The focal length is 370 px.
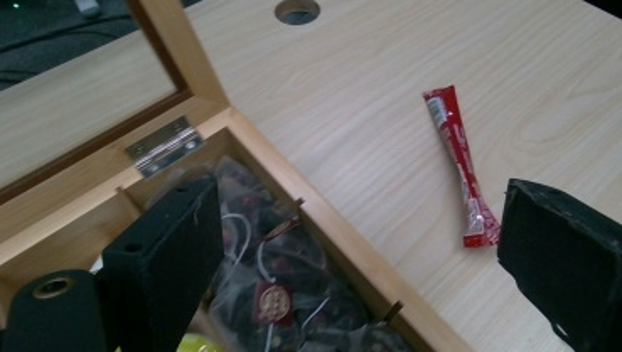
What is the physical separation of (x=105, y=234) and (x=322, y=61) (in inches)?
9.56

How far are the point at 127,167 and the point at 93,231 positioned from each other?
3.9cm

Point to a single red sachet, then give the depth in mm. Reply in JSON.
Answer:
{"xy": [461, 162], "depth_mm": 271}

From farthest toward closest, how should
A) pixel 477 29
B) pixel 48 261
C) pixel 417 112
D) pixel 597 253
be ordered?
pixel 477 29, pixel 417 112, pixel 48 261, pixel 597 253

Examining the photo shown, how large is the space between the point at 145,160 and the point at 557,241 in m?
0.20

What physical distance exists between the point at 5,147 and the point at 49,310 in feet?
1.13

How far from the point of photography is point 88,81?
35.9cm

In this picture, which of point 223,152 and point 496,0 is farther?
point 496,0

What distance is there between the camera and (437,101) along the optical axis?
0.32 meters

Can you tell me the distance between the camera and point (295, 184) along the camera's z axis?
198 millimetres

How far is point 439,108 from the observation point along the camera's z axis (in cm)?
31.1

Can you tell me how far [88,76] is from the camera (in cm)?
36.2

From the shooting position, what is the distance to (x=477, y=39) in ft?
1.20

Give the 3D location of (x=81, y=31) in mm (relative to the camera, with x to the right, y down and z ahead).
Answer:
(-874, -554, 1440)

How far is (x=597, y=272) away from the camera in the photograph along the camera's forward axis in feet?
0.21

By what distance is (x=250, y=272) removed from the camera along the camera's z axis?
7.32 inches

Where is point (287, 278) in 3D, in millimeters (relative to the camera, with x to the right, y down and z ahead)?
(-12, 53, 188)

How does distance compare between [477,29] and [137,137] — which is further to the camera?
[477,29]
